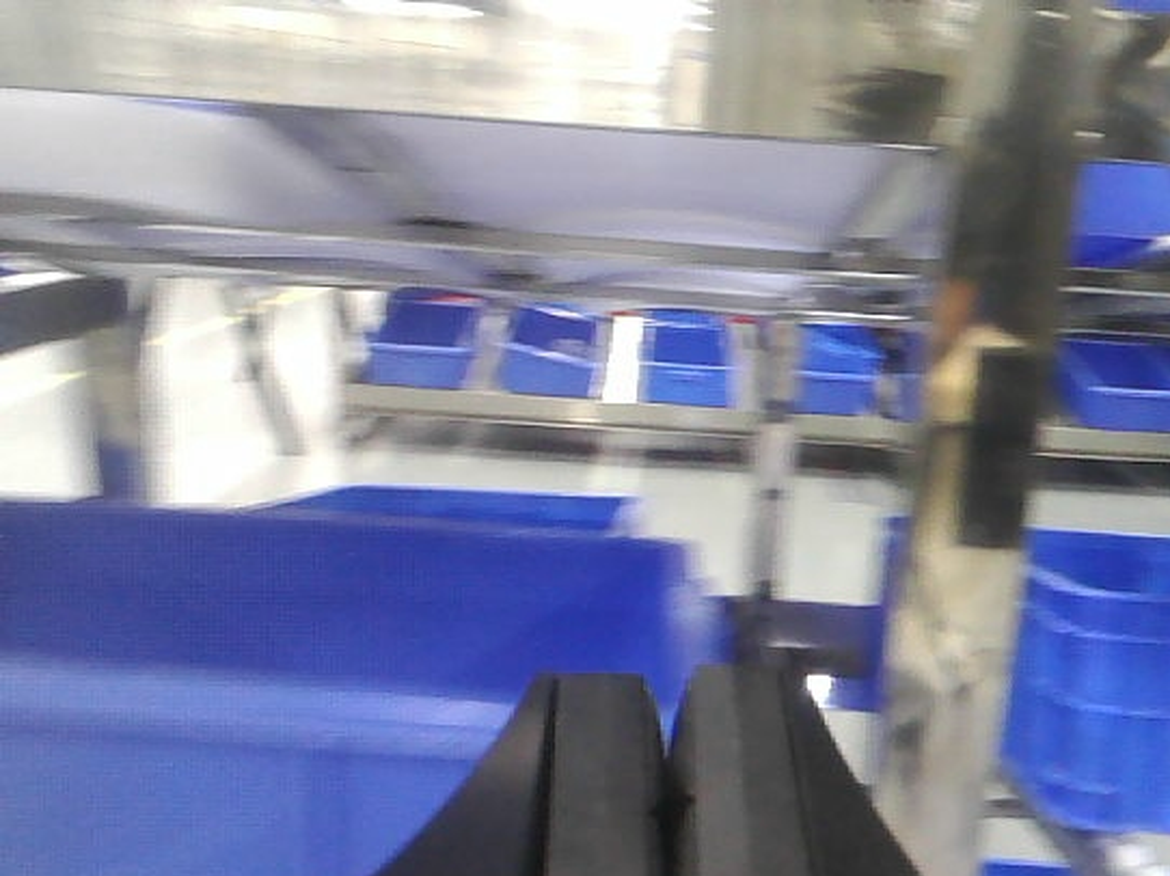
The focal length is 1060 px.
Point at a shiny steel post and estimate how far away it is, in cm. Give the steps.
Position in the image: (996, 313)
Edge pixels: (920, 446), (1031, 461)
Span in pixels = √((1031 − 920)² + (461 − 446)²) = 112 px
True span ≈ 3.3 cm
Distance = focal length × true span / span in pixels = 1060 × 3.3 / 112 = 31.2 cm
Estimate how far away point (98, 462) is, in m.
1.005
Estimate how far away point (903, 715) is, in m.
0.350
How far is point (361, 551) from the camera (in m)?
0.671
